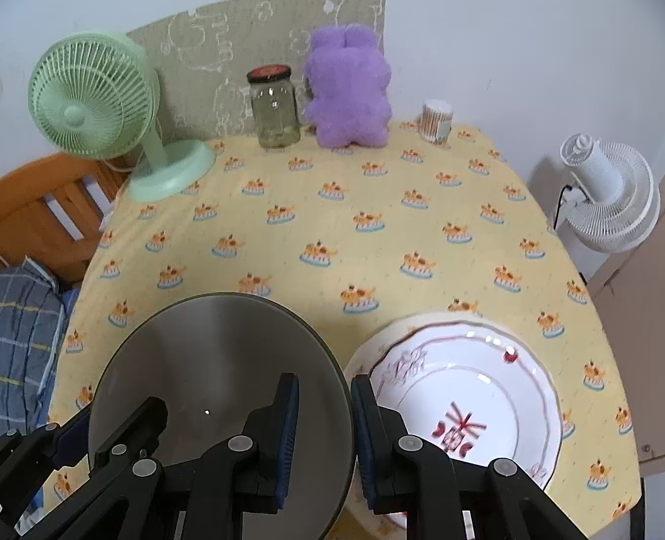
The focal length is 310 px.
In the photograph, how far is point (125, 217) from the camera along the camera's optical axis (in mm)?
426

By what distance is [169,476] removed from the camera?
2.44 inches

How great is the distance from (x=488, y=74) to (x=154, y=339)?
2.259 ft

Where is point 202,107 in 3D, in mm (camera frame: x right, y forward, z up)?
(-243, 505, 320)

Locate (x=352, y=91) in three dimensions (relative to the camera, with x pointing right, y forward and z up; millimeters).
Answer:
(32, 428, 279)

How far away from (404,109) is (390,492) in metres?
0.633

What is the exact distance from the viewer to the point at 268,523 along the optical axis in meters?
0.095

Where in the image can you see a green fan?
[121, 125]

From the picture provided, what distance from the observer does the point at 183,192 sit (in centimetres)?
45.3

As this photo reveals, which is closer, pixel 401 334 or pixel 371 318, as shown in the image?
pixel 401 334

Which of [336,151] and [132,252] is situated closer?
[132,252]

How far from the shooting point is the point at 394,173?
0.455 meters

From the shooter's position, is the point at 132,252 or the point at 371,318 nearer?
the point at 371,318

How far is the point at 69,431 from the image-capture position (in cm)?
8.8

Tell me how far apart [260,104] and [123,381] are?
17.63 inches

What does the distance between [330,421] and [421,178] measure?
41.6 cm

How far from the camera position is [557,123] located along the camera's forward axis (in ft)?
1.813

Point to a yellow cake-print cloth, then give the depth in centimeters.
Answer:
[375, 262], 35.0 centimeters

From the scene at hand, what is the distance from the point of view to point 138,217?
1.386 ft
